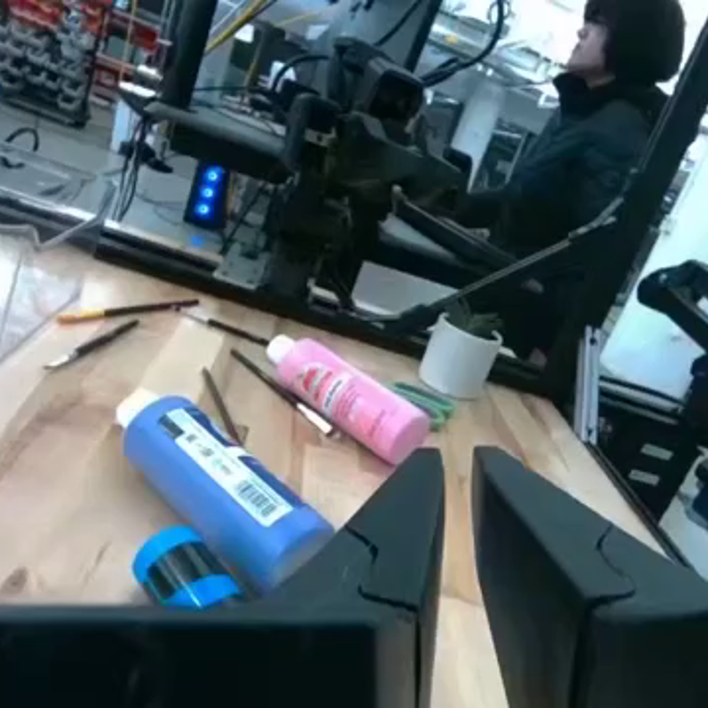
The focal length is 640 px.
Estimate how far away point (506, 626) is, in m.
0.09
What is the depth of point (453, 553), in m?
0.42
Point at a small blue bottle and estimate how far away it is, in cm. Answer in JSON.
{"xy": [258, 524], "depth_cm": 31.4}
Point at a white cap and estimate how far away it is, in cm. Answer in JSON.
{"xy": [280, 347], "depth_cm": 56.6}
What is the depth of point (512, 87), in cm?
419.4
